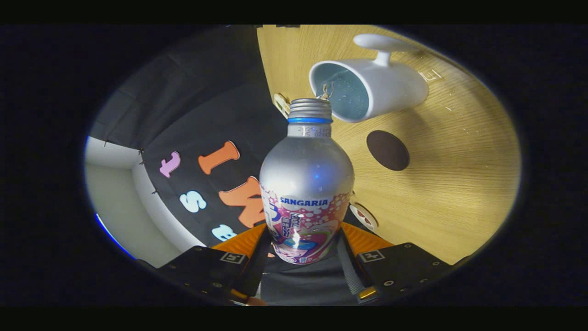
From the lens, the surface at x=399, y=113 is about 14.5cm away.
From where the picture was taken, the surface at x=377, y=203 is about 37.0cm away.
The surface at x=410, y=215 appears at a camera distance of 24.2cm.
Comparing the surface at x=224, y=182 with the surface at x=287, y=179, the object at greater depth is the surface at x=224, y=182.
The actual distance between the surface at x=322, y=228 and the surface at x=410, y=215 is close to 27.6cm.
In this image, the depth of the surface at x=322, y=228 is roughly 9.5cm.
